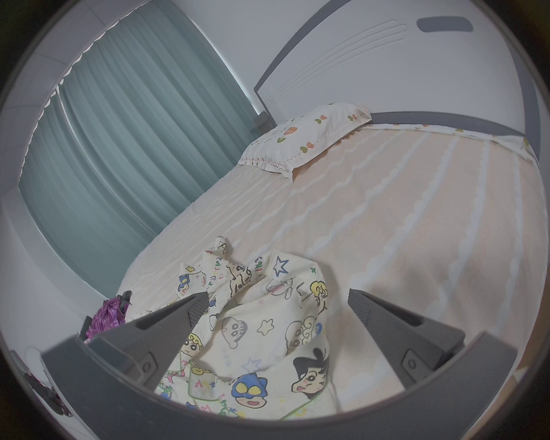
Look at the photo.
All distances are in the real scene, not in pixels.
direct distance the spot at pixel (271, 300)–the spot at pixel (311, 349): 3.4 in
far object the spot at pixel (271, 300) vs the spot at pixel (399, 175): The spot at pixel (399, 175)
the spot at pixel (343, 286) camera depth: 5.7 in
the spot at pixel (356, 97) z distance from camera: 16.0 in
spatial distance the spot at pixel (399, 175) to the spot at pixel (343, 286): 8.4 in
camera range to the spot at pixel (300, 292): 6.1 in
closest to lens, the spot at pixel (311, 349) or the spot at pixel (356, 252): The spot at pixel (311, 349)
